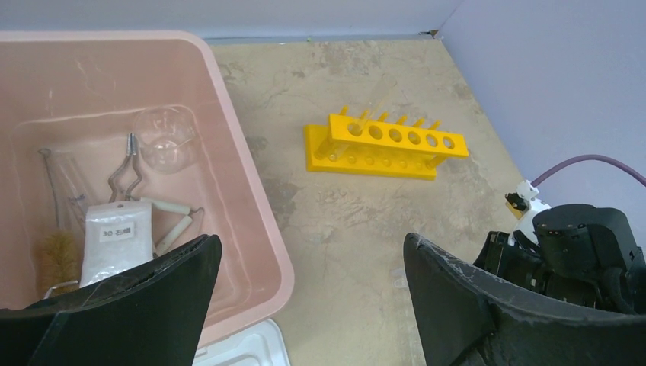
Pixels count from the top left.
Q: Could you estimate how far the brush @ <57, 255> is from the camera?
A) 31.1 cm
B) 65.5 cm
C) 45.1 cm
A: A
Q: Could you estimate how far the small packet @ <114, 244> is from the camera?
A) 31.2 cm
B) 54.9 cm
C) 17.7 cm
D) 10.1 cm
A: A
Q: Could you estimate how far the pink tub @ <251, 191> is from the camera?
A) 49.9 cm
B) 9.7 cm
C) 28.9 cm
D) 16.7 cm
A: C
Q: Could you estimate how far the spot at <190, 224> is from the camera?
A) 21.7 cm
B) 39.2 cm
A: B
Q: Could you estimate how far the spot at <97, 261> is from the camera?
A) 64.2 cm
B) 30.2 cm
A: B
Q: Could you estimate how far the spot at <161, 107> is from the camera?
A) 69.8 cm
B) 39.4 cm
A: B
